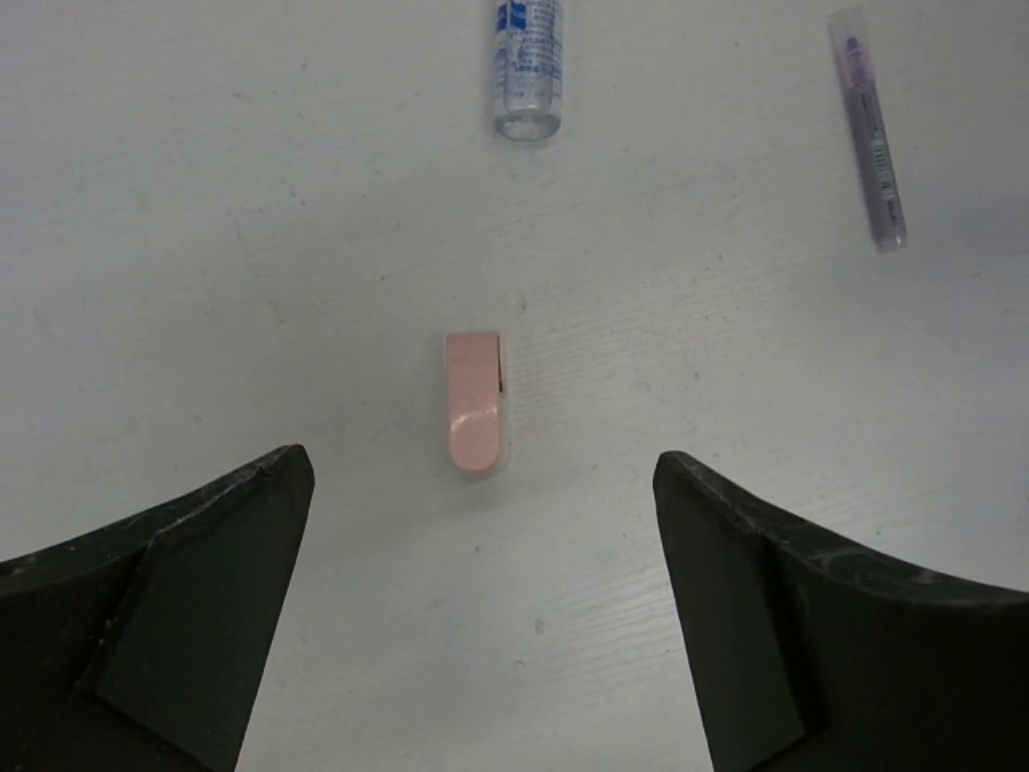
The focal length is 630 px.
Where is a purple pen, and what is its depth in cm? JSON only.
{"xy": [848, 31], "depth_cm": 31.1}
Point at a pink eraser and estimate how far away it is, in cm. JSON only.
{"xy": [473, 353], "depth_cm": 27.2}
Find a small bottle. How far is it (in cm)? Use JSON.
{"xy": [531, 24], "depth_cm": 29.3}
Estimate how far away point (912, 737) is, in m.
0.061
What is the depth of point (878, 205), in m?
0.302
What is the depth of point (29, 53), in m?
0.325
